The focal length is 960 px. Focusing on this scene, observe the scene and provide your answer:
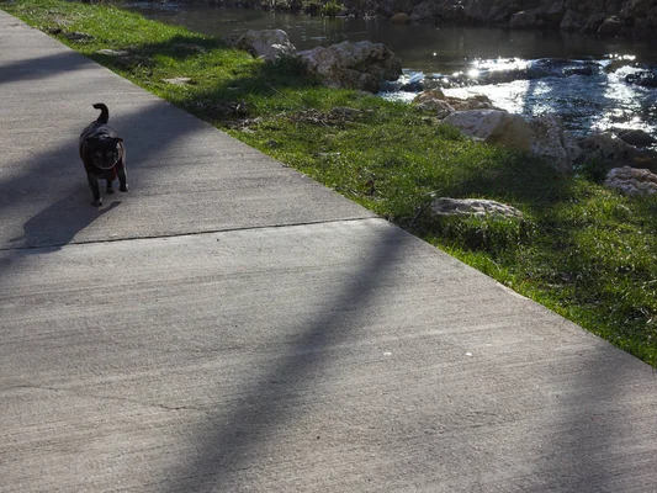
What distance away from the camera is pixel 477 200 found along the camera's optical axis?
5.66m

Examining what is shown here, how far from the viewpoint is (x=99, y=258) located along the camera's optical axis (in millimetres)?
4772

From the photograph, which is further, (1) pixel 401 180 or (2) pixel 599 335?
(1) pixel 401 180

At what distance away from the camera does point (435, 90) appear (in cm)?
1312

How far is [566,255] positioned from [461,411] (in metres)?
1.96

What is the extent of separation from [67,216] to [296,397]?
8.33 feet

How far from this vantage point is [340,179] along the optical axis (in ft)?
21.1

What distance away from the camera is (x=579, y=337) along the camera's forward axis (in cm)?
398

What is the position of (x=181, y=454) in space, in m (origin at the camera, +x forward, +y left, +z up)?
(3.05, 0.47, -0.66)

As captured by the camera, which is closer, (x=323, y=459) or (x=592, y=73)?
(x=323, y=459)

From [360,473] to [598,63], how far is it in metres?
17.5

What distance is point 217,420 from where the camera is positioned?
3265 millimetres

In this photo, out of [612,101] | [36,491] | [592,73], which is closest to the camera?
[36,491]

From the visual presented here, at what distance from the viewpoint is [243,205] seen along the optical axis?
5.69 meters

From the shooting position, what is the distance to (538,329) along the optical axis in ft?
13.2

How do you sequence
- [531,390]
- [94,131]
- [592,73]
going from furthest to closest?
[592,73]
[94,131]
[531,390]

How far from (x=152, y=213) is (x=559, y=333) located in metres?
2.54

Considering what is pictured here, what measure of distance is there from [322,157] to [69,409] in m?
4.06

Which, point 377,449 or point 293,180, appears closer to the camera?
point 377,449

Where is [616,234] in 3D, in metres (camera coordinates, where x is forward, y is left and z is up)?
(5.45, -1.64, 0.07)

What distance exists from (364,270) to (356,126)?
154 inches

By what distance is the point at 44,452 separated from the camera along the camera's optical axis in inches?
120

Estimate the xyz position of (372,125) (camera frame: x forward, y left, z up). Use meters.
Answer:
(8.48, -0.39, 1.07)
